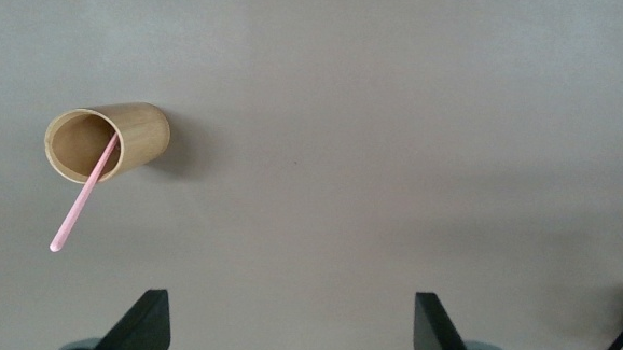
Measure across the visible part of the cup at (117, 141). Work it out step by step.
Physical span ≈ 13.8 cm
Edges: (45, 150), (169, 135)
Apparent span = √((169 − 45)² + (150 − 135)²) = 125 px
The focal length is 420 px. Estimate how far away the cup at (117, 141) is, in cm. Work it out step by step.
Distance from the camera = focal length × physical span ÷ apparent span = 420 × 13.8 ÷ 125 = 46.4 cm
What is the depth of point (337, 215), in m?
0.56
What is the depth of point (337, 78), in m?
0.53
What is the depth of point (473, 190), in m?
0.55
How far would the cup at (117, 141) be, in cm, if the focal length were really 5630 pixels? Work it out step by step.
Distance from the camera = focal length × physical span ÷ apparent span = 5630 × 13.8 ÷ 125 = 621.6 cm
